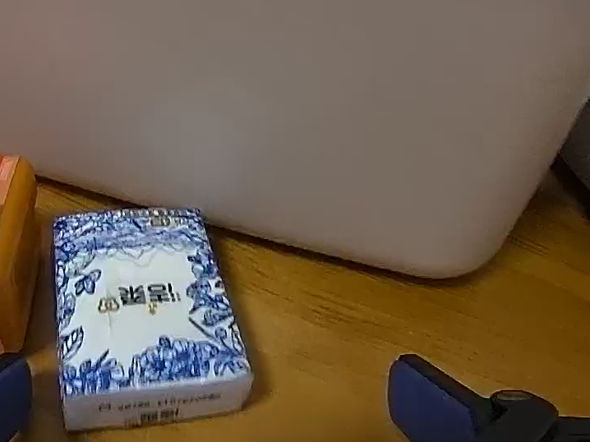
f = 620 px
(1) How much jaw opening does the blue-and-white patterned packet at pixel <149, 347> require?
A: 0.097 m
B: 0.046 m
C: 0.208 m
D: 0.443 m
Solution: B
